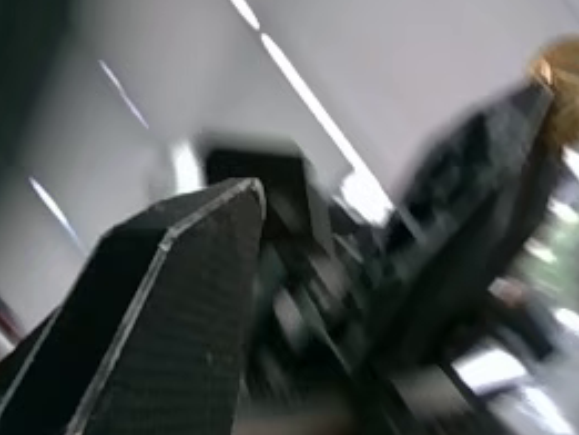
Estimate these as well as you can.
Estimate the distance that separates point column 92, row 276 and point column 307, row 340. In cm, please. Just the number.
12.9
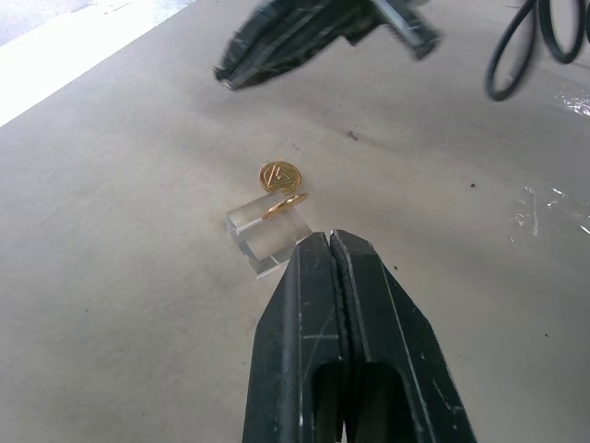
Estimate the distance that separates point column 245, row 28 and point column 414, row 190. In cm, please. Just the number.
12.0
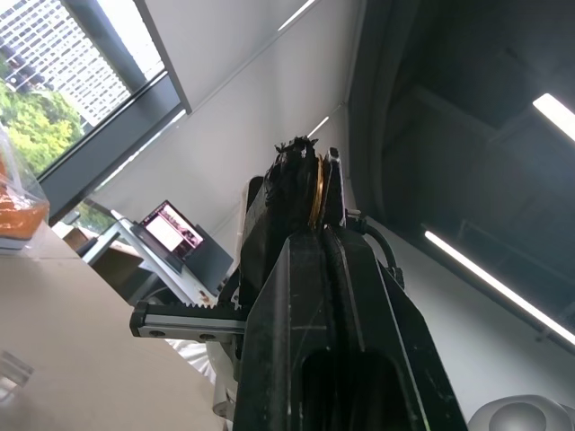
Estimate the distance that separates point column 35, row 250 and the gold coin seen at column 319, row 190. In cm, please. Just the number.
65.0
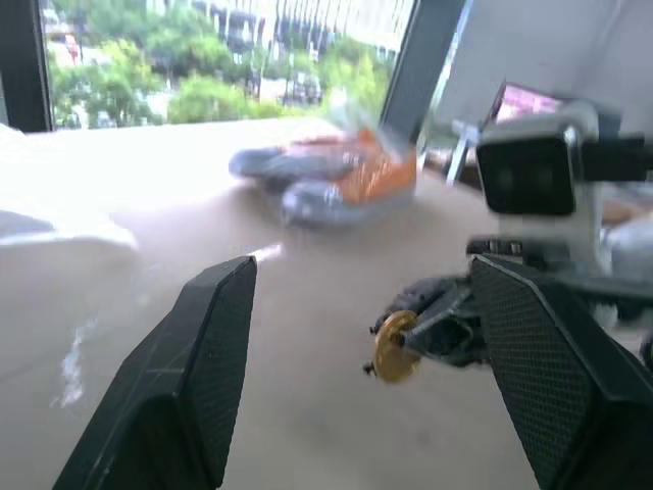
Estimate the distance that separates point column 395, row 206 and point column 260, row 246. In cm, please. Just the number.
24.2
